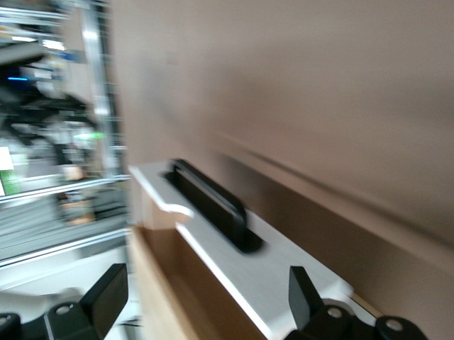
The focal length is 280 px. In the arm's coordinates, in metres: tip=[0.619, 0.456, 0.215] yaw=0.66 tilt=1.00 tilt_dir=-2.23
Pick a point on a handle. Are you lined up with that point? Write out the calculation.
Handle: pixel (211, 206)
Where the gripper would land if lowered straight down: (393, 190)
Gap right in the picture ≈ -0.132 m
Gap up in the picture ≈ -0.032 m
Picture right, in the arm's axes = (cos(yaw), sin(yaw)) = (cos(0.66), sin(0.66)) = (0.790, 0.613)
Picture up, in the arm's axes = (-sin(yaw), cos(yaw)) = (-0.613, 0.790)
Move = gap right * picture right + gap up * picture up = -0.132 * (0.790, 0.613) + (-0.032) * (-0.613, 0.790) = (-0.085, -0.106) m
Goal = tip + move = (0.619, 0.456) + (-0.085, -0.106) = (0.534, 0.350) m
Length of the move = sqrt((-0.085)^2 + (-0.106)^2) = 0.136 m
Lined up (within 0.02 m)? 0.136 >= 0.02, so no
